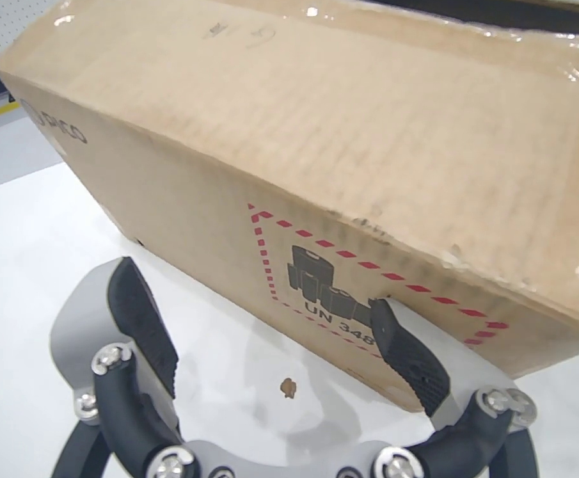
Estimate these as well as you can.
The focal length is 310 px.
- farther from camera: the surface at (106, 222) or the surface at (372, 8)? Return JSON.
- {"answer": "surface at (106, 222)"}
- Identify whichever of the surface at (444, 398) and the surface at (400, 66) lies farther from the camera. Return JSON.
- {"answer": "surface at (400, 66)"}
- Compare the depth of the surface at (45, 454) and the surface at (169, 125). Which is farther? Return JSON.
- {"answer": "surface at (45, 454)"}
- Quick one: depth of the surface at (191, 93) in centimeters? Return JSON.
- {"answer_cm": 11.9}
